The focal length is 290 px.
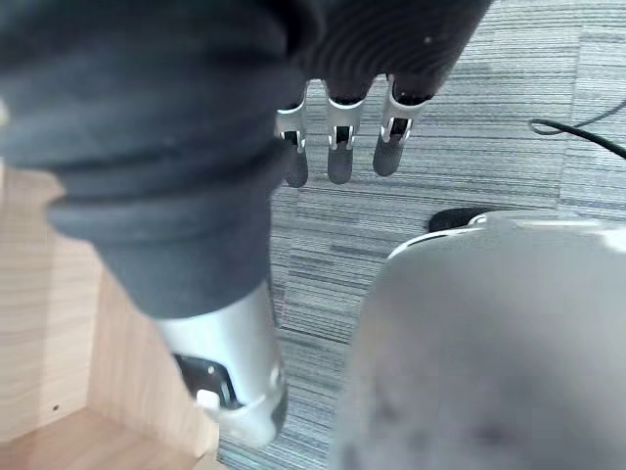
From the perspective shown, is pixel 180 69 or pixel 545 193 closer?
pixel 180 69

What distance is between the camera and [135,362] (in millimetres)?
694

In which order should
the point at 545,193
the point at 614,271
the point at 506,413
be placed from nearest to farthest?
1. the point at 506,413
2. the point at 614,271
3. the point at 545,193

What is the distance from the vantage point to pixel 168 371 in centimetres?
66.7

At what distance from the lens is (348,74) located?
0.072 metres

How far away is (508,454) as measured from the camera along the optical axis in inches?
3.64

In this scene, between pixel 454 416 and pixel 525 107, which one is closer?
pixel 454 416

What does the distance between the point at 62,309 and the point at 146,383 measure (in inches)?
9.83

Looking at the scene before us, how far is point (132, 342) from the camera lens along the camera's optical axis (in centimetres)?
69.8

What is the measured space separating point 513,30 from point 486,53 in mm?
55

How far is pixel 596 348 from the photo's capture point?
11.1cm

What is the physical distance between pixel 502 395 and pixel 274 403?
0.293ft

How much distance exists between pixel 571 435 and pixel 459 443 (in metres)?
0.036

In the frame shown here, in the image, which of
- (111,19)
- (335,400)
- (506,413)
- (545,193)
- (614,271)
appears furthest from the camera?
(335,400)

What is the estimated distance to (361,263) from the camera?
2.011 feet

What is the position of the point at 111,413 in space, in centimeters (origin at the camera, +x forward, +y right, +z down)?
(71.6, -46.8, 40.5)

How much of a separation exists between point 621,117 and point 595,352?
60.2cm

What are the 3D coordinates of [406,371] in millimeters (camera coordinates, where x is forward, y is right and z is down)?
(122, 42, 51)

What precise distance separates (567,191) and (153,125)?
2.156 ft

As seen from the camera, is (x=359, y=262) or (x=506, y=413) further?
(x=359, y=262)

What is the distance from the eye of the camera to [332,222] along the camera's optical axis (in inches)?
24.95

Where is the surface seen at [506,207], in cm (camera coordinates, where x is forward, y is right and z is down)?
(52.6, 35.8, -7.0)

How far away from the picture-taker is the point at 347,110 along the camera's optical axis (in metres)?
0.126
